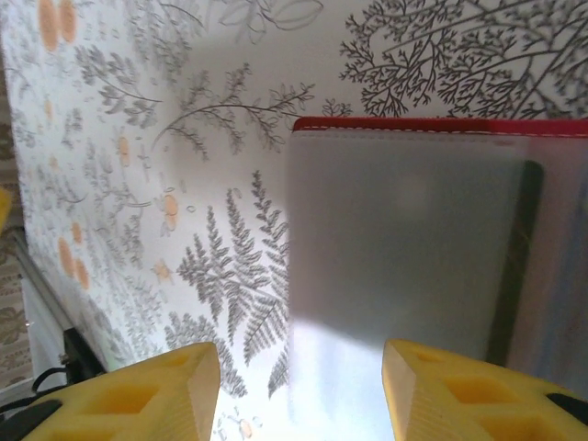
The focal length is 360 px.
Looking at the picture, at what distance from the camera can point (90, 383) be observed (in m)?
0.07

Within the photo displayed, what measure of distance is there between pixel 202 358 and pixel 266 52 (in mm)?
102

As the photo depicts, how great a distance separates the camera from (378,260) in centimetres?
9.7

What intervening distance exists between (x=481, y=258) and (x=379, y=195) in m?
0.03

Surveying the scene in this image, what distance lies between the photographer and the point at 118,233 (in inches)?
9.68

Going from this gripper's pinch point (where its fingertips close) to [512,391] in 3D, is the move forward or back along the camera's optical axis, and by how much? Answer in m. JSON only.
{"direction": "back", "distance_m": 0.029}

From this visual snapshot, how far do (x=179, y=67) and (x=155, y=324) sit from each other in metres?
0.16

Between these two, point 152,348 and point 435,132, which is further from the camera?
point 152,348

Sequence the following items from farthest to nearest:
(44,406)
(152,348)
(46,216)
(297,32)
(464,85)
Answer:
(46,216) > (152,348) > (297,32) > (464,85) > (44,406)

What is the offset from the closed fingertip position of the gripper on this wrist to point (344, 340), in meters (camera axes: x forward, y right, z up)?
(0.012, 0.013, 0.000)

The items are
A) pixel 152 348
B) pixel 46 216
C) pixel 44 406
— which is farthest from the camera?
pixel 46 216

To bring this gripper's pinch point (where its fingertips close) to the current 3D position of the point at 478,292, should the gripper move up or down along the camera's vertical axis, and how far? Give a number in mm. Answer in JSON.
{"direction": "up", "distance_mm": 19}

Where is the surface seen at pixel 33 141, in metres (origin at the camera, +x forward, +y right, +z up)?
(0.345, -0.256, 0.076)

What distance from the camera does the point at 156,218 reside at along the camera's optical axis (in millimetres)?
205

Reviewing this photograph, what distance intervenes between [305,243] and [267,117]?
0.05 m

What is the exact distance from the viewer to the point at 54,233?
35.5 cm

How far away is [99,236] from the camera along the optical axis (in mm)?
272

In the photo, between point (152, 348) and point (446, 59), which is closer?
point (446, 59)

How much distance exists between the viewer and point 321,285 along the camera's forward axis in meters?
0.11

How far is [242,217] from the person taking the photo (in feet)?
0.50

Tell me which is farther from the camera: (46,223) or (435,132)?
(46,223)

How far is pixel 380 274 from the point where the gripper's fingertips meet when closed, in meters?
0.03

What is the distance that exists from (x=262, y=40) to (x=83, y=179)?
0.700 feet

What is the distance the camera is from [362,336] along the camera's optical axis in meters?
0.10

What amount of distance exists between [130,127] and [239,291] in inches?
4.63

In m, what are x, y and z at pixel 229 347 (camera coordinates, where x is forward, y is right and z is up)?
(0.179, -0.034, -0.064)

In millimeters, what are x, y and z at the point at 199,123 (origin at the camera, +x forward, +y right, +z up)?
(160, -43, 43)
